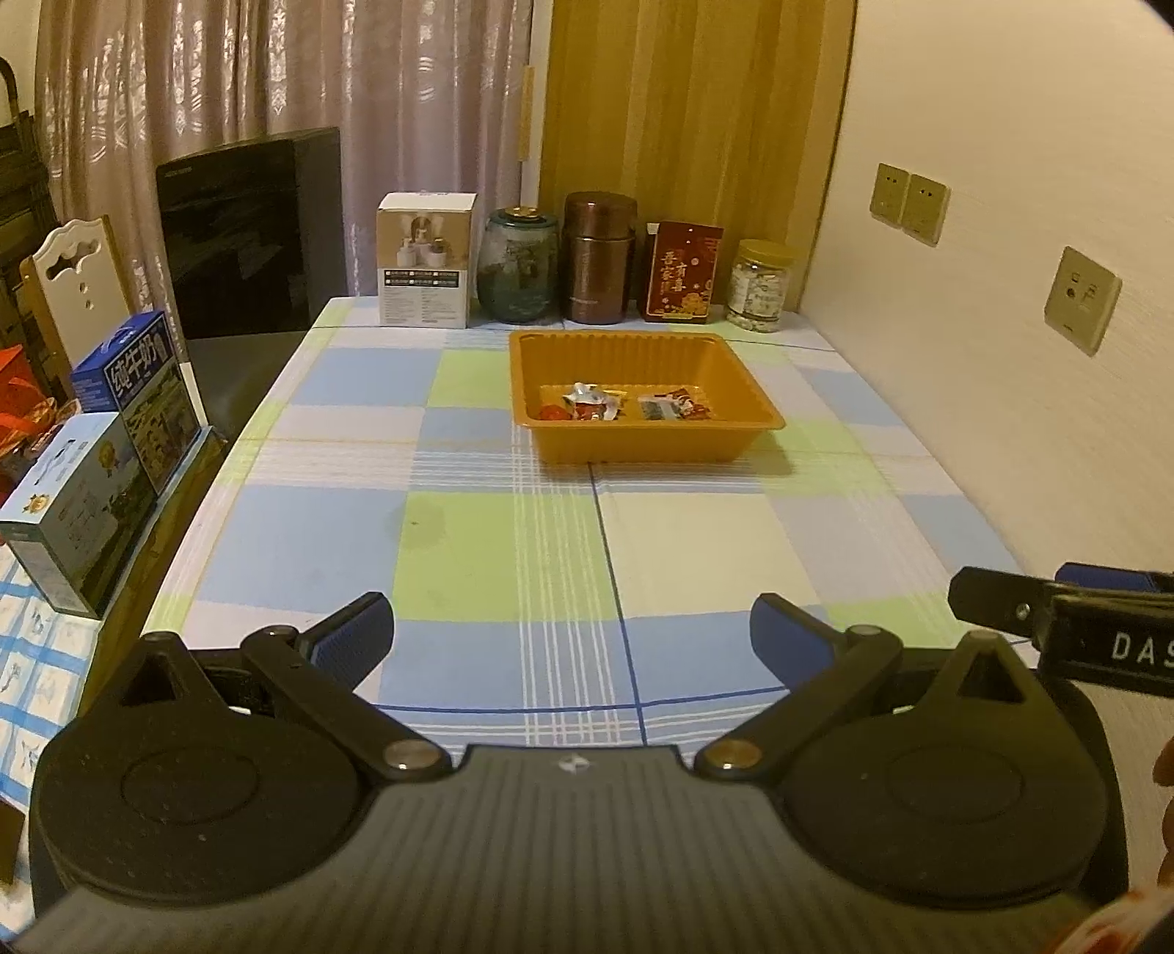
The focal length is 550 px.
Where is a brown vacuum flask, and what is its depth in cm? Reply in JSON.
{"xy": [596, 220], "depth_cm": 73.6}
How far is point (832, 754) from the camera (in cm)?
5.6
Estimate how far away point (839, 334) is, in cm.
83.9
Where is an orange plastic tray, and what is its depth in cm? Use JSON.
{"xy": [637, 362], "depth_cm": 67.4}
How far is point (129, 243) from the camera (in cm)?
134.8
